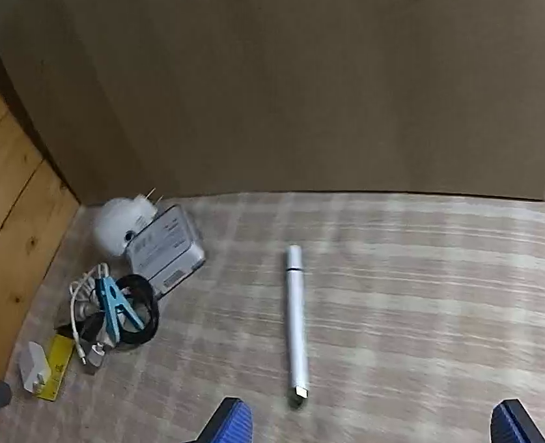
Operator: Is point <77, 19> further back in the scene than point <516, 388>? (yes/no)
Robot: yes
Operator: Can you tell if point <292, 166> is closer to the camera than point <516, 44>? (yes/no)
Robot: no
Operator: Estimate the camera's range to point <542, 81>. I need it in cm. A rough figure will do.
Robot: approx. 21 cm
Operator: Say the depth of point <85, 198>. I need it in cm. A rough figure will do.
Robot: approx. 54 cm
